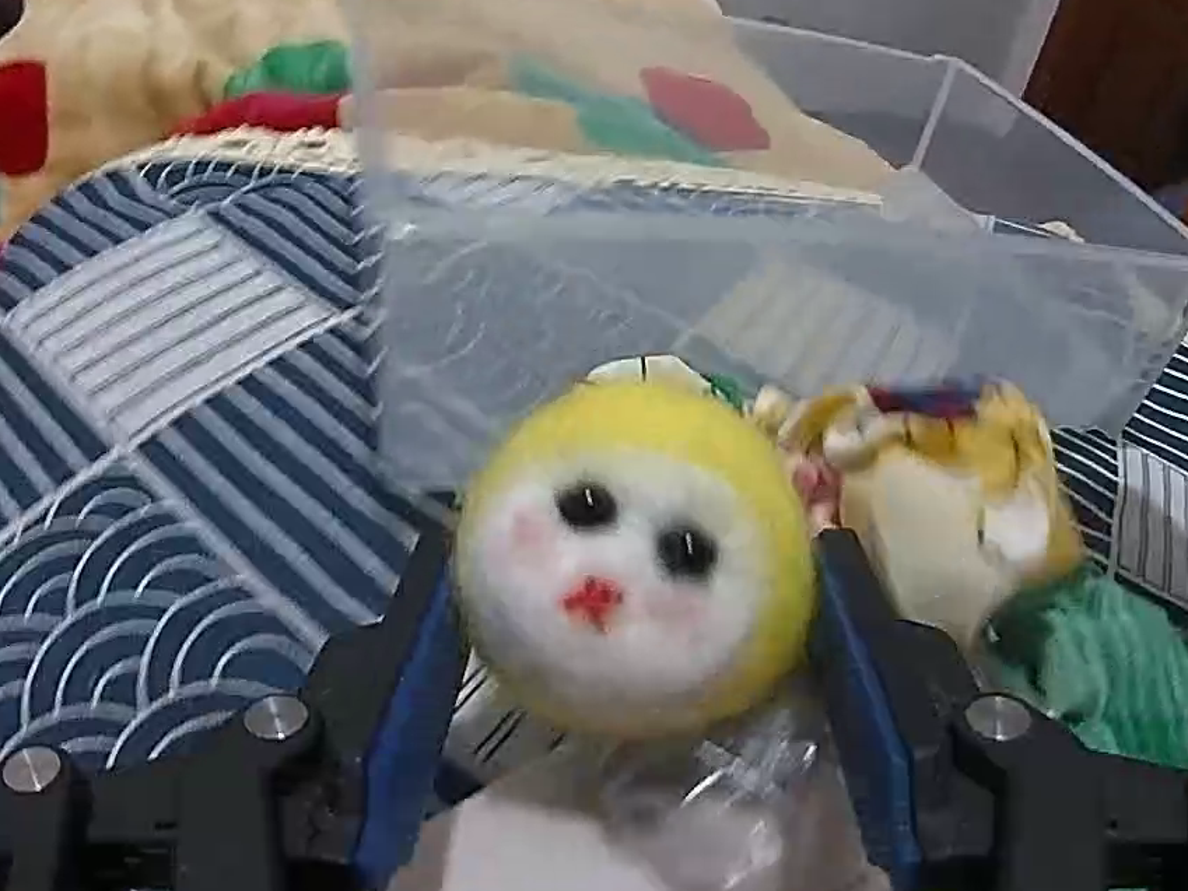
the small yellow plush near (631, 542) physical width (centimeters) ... 5
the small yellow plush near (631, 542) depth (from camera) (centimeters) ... 10
